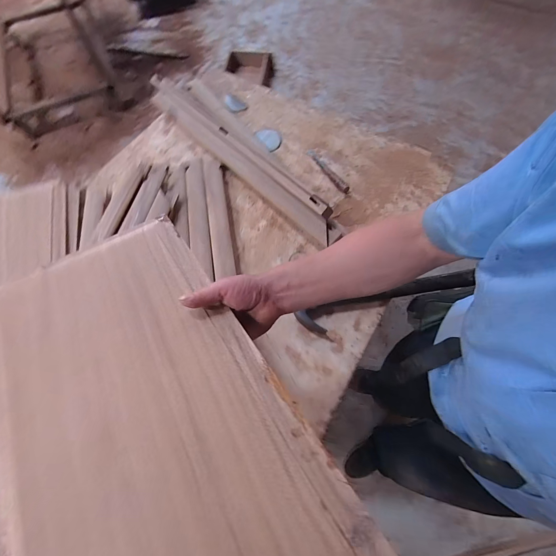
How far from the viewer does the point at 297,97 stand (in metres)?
1.832

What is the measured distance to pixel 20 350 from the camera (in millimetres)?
320

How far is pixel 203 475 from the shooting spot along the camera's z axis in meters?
0.251

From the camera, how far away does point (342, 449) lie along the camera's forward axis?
1113 mm

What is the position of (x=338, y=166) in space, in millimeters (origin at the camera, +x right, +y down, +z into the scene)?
(163, -301, 771)

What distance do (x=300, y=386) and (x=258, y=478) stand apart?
309mm

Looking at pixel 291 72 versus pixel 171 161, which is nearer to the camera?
pixel 171 161

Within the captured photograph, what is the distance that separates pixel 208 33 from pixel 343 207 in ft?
7.063

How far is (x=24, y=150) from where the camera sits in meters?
1.779

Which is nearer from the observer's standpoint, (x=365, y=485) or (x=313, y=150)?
(x=313, y=150)

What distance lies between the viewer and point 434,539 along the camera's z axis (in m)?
1.033

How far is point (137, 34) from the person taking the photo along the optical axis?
2064 millimetres

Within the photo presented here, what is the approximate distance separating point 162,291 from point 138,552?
0.808 feet

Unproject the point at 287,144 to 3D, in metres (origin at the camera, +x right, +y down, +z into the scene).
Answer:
(0.026, -0.383, 0.816)

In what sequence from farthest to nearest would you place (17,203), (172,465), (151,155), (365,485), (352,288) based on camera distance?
(365,485) → (151,155) → (17,203) → (352,288) → (172,465)

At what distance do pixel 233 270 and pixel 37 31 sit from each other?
8.084 feet

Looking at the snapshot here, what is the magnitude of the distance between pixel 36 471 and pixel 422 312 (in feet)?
2.039

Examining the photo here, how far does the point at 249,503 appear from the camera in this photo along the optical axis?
0.238 meters

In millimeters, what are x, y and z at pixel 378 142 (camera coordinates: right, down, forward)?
(282, -380, 797)

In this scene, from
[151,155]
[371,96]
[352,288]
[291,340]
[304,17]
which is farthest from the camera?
[304,17]

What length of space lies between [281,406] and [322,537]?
10.2 cm

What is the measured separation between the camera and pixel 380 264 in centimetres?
37.6

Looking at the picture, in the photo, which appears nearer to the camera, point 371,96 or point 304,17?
point 371,96
